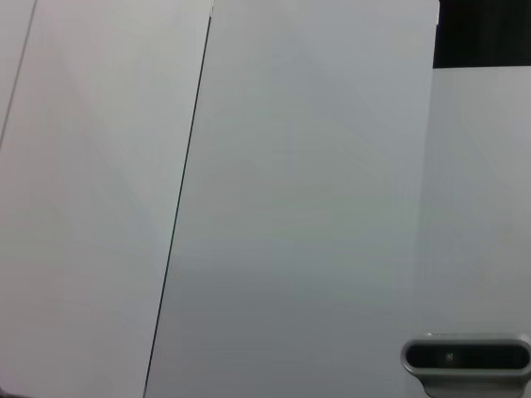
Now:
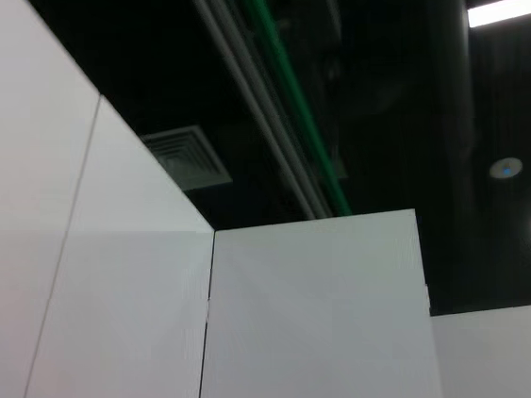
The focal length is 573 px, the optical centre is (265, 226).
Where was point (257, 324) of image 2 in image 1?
[259, 25]
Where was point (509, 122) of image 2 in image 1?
out of view
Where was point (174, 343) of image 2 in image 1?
[176, 23]
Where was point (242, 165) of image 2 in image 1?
out of view
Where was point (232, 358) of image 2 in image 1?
[231, 55]
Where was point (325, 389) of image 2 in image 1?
[318, 91]
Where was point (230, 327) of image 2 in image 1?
[232, 25]
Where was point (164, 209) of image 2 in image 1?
out of view
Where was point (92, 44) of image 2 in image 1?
out of view
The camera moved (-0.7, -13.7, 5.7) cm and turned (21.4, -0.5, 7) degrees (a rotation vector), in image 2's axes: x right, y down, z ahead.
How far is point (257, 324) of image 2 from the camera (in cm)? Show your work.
In image 1: (259, 25)
Lens distortion: small
Without the rotation = (259, 25) rotated by (-21.4, 0.5, -7) degrees = (254, 248)
Shift in y = 248 − 324 = -76 px
Pixels from centre = 248 − 226 = 22 px
Depth = (focal length × move down − pixels from centre × move ahead) / shift = (573 × (-13.7) − 22 × 5.7) / (-76) = (-7850.1 − 125.4) / (-76) = -7975.5 / (-76) = 104.9 cm
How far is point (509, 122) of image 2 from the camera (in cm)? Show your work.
In image 1: out of view, so can't triangulate
Estimated depth ≈ 399.7 cm
